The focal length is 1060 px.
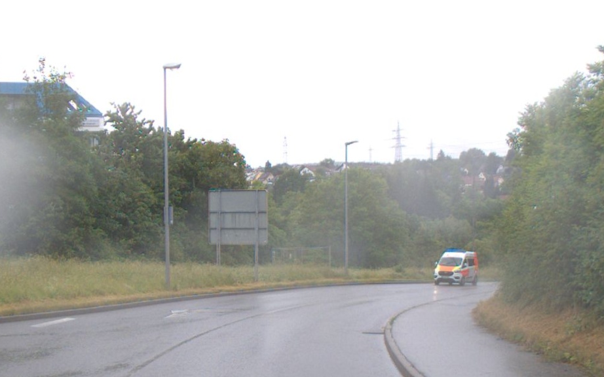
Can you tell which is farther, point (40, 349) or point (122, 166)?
point (122, 166)

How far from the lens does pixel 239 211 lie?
168ft

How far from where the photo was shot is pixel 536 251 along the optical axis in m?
20.9

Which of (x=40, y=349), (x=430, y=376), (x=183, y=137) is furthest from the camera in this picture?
(x=183, y=137)

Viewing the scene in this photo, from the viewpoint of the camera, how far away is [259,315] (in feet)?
96.9

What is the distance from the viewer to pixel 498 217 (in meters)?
30.2

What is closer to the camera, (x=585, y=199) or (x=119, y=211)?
(x=585, y=199)

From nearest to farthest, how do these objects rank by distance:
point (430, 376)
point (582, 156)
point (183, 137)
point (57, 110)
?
point (430, 376)
point (582, 156)
point (57, 110)
point (183, 137)

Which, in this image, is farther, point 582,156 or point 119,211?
point 119,211

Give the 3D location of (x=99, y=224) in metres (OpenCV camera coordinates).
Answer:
(-12.18, 2.05, 62.92)

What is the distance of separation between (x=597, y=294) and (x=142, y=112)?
5745 centimetres

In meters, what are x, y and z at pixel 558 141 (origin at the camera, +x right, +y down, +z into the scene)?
(6.26, -1.06, 26.96)

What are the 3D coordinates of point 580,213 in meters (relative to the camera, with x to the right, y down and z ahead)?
(4.51, 0.40, 17.85)

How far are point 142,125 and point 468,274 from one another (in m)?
25.0

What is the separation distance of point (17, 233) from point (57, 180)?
5128 mm

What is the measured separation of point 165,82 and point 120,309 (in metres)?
11.4

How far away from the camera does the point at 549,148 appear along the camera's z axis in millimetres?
26622

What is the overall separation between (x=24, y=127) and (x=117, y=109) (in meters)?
12.4

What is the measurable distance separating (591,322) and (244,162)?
62926 mm

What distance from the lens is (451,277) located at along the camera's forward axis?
74.7 metres

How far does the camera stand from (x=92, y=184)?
6151cm

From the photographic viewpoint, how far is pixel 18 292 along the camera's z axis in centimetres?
2594

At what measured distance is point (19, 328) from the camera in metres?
21.1
